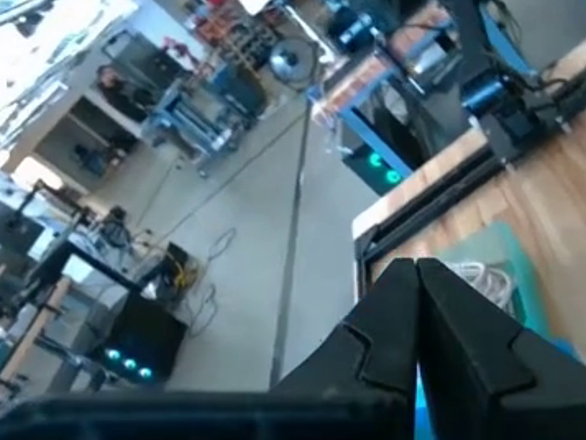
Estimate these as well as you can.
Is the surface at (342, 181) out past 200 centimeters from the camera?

yes

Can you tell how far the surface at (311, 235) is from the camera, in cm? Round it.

roughly 357 centimeters

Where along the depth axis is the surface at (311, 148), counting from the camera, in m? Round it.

roughly 4.77 meters

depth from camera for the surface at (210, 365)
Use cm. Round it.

roughly 340 centimeters

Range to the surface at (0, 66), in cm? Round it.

roughly 532 centimeters

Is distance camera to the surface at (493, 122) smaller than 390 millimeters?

no

